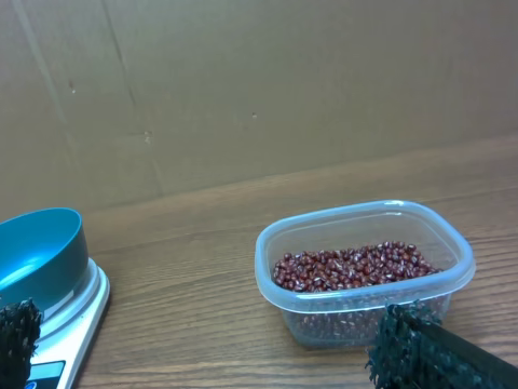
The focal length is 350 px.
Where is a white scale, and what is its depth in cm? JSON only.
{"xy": [73, 317], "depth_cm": 35.9}
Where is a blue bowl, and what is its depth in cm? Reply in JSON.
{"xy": [21, 263], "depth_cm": 43.5}
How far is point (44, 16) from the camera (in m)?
0.547
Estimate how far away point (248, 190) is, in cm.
58.6
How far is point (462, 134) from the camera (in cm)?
55.8
